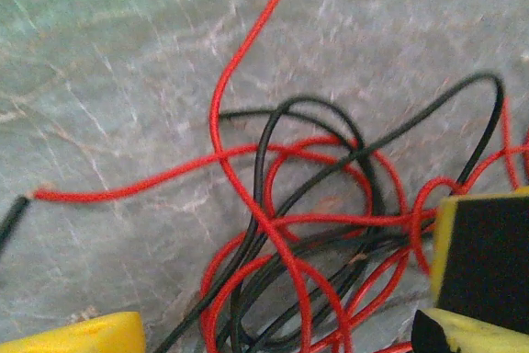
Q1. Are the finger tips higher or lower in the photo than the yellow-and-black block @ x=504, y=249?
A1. lower

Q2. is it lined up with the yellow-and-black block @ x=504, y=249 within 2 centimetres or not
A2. no

